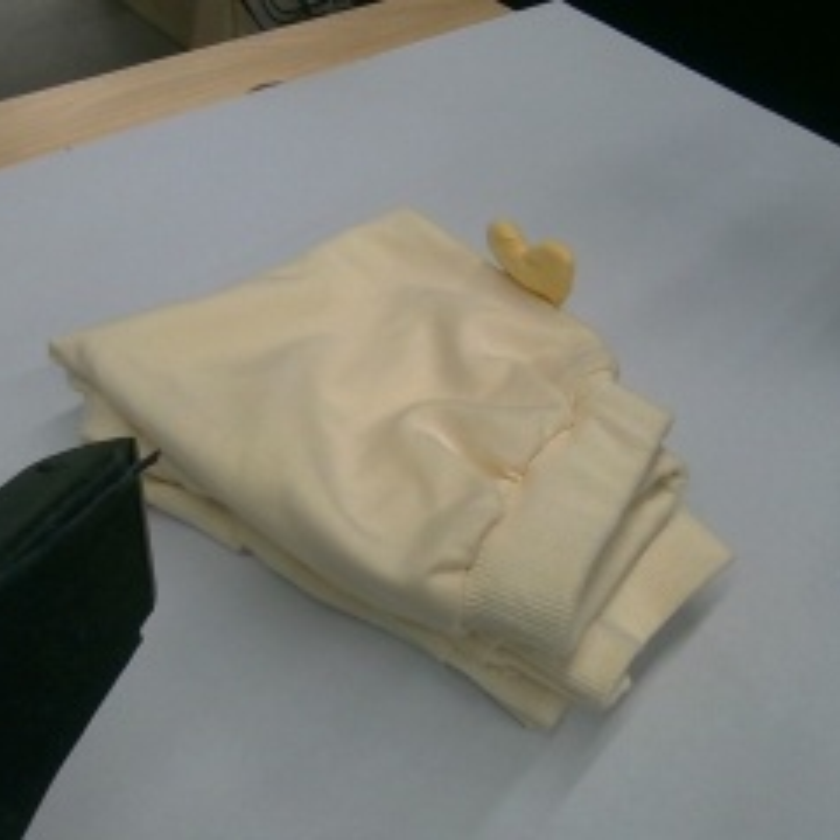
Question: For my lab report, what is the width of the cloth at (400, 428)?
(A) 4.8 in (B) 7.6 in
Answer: B

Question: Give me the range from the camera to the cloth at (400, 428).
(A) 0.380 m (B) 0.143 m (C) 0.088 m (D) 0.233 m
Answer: D

